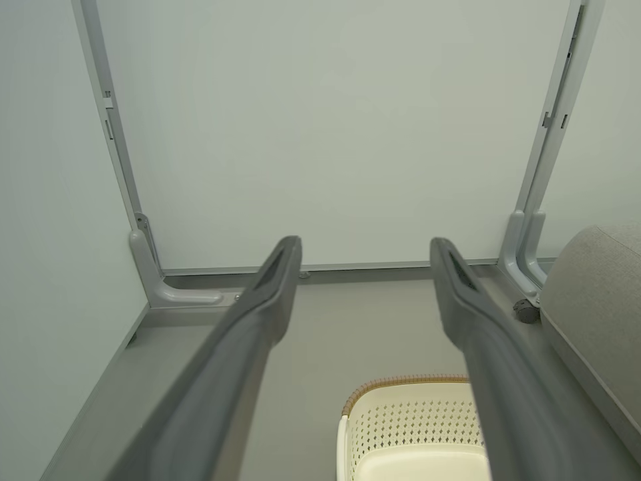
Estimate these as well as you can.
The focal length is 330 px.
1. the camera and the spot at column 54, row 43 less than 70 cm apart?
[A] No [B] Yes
B
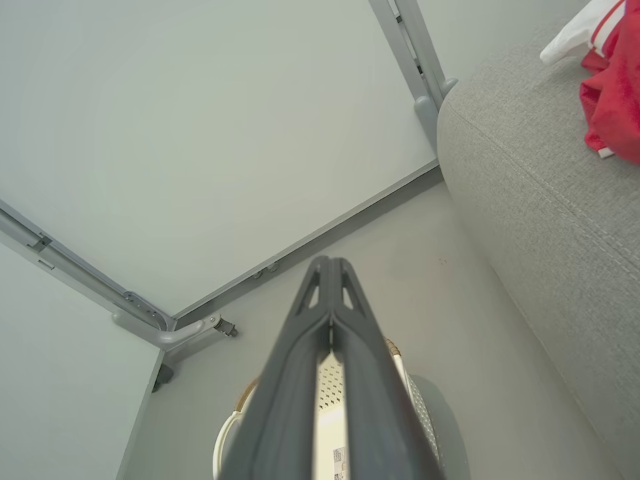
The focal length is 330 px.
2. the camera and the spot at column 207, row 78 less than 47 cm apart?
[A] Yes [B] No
B
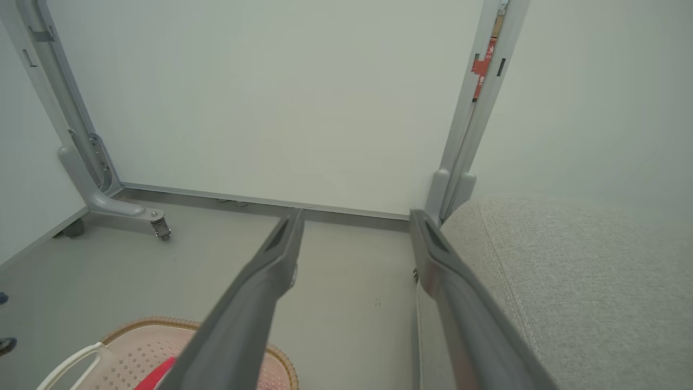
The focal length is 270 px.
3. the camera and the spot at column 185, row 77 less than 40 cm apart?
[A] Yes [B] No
B
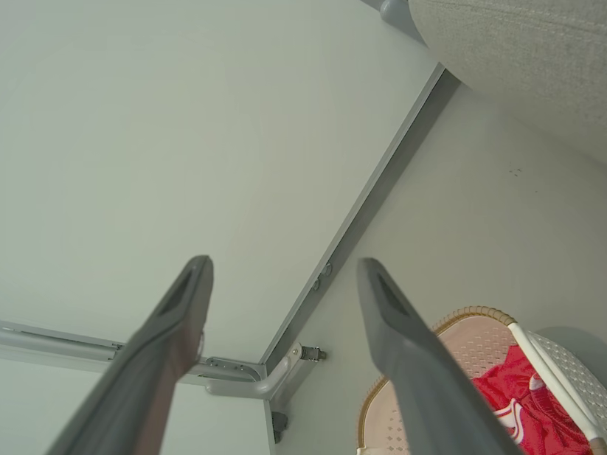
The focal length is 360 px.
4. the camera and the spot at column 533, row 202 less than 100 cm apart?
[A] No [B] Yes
B
